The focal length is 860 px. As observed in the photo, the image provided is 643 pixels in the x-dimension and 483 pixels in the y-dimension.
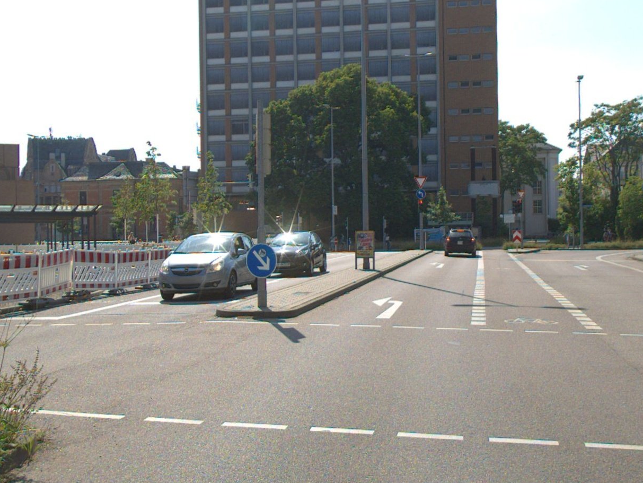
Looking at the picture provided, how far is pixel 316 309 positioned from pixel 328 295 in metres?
2.02

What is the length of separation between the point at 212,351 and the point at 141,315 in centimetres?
546

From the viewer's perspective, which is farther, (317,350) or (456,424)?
(317,350)

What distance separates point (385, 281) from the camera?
81.2ft

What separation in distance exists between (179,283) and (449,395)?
11523mm

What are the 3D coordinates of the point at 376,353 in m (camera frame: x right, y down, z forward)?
(0.69, 1.33, 10.73)

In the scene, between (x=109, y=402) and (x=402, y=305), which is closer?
(x=109, y=402)

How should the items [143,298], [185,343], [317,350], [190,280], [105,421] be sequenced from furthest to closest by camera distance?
[143,298], [190,280], [185,343], [317,350], [105,421]

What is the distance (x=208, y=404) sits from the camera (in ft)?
24.9

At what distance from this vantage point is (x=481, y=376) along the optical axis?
361 inches

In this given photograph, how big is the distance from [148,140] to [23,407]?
37.7 m

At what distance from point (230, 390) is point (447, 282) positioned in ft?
55.8

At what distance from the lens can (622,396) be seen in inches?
319

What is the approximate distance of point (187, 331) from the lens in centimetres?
1303

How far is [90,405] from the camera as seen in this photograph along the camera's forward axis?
24.4ft

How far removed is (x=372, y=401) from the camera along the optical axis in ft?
25.6

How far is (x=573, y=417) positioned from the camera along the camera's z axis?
23.5 ft

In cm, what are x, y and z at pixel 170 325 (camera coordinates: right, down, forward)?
(-246, 131, 1397)

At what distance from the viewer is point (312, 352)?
11.0 meters

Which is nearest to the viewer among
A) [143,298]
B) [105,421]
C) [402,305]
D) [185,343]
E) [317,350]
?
[105,421]

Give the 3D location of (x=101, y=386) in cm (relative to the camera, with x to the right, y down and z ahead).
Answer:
(-218, 136, 845)

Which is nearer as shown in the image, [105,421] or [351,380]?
[105,421]

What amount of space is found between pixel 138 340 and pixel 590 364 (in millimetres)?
6104
